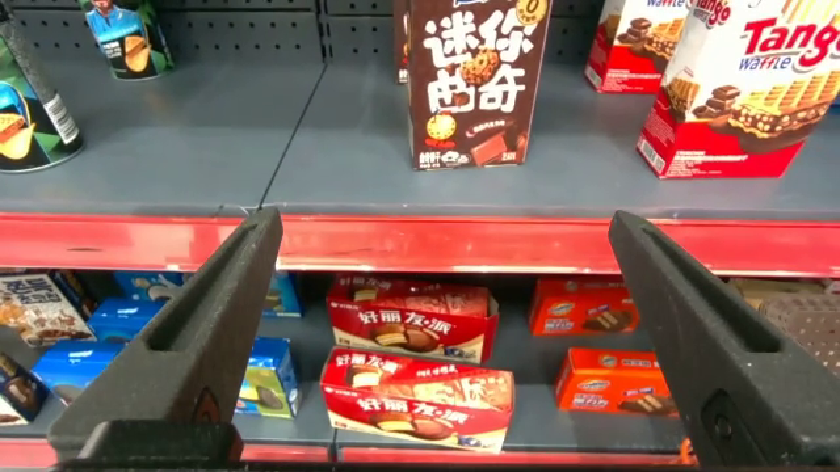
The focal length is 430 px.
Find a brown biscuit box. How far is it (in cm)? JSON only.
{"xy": [477, 38], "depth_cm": 27.2}
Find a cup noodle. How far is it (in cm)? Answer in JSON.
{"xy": [751, 80], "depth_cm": 27.9}
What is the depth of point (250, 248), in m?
0.10
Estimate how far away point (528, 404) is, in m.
0.60
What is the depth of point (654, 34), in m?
0.40
